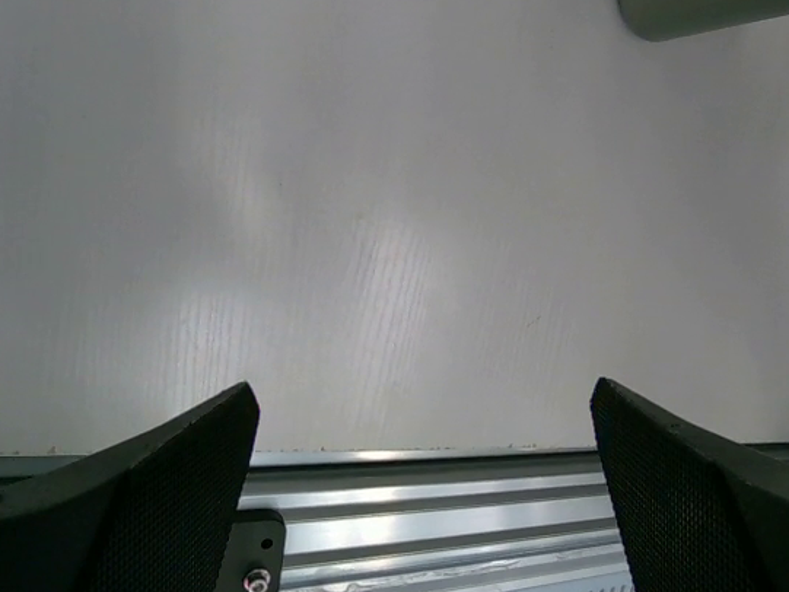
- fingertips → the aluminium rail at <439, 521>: 23 centimetres
